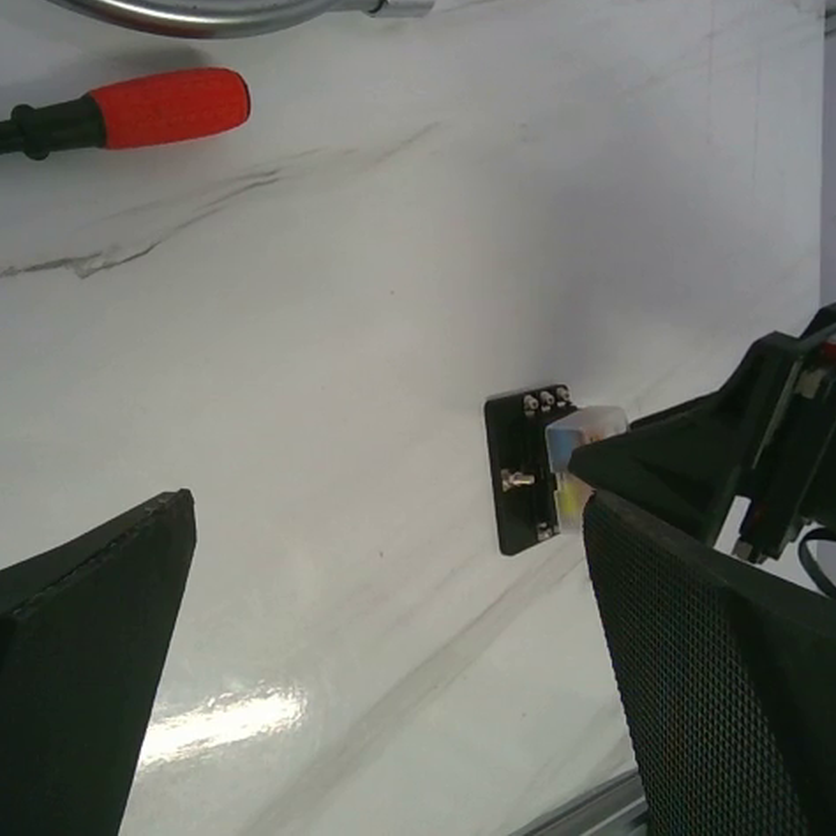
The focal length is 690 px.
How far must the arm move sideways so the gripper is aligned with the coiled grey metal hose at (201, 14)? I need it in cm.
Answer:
About 5.9 centimetres left, I think.
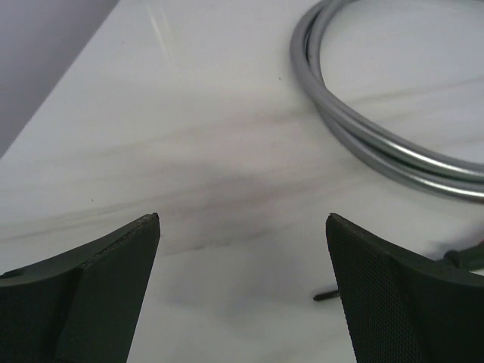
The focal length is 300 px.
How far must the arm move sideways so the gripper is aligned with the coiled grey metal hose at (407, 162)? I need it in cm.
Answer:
About 12.3 centimetres right, I think.
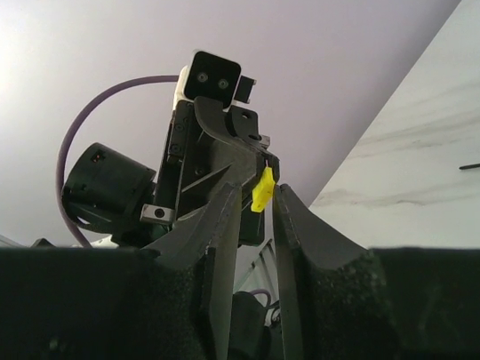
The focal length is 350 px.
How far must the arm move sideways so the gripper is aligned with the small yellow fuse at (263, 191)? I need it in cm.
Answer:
About 0.6 centimetres right, I think.
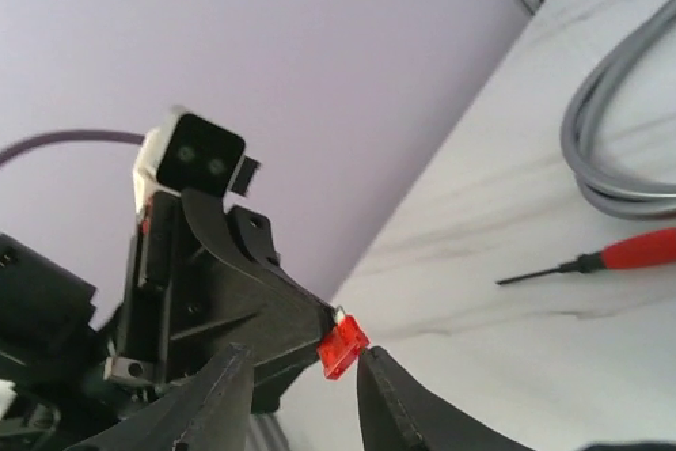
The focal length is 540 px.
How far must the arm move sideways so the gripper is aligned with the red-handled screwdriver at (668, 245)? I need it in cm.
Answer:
About 24.3 centimetres right, I think.
